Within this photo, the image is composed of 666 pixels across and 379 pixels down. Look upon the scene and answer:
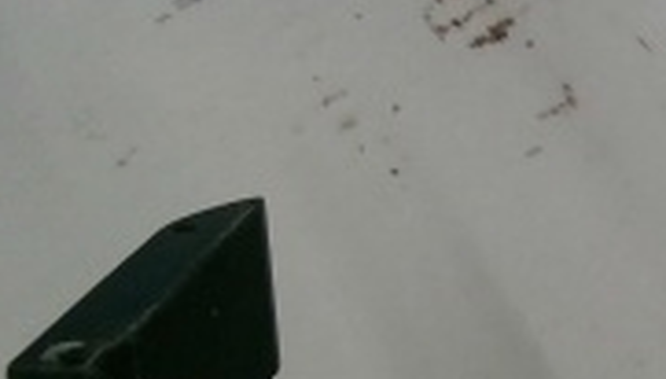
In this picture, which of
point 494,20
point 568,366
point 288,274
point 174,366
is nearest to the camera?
point 174,366

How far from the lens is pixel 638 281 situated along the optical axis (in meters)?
0.208

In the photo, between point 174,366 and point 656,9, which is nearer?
point 174,366

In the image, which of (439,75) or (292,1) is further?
(292,1)

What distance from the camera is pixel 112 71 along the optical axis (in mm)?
275

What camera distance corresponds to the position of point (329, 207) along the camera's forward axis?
0.238 metres

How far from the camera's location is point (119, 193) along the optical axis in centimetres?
25.5

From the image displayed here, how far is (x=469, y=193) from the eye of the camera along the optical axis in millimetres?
230

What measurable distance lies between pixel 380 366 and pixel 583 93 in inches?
3.98

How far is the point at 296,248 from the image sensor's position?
235 mm

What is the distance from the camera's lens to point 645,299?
0.673 ft

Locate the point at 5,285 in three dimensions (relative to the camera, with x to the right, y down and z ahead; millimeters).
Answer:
(-90, 27, 250)

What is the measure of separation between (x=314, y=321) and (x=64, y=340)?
153 millimetres

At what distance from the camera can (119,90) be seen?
27.1 cm

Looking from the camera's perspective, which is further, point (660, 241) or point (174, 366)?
point (660, 241)

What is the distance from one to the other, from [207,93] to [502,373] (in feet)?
0.416

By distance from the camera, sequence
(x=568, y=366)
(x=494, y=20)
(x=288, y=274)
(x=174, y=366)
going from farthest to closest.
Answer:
1. (x=494, y=20)
2. (x=288, y=274)
3. (x=568, y=366)
4. (x=174, y=366)

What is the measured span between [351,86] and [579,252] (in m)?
0.088

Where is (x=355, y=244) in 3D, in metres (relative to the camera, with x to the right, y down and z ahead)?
(0.007, 0.016, 0.231)

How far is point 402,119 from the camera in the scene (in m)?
0.245

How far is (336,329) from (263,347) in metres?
0.125

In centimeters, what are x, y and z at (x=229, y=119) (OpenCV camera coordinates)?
(-3.0, -2.1, 25.8)

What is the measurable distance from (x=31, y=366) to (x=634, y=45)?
0.697 feet
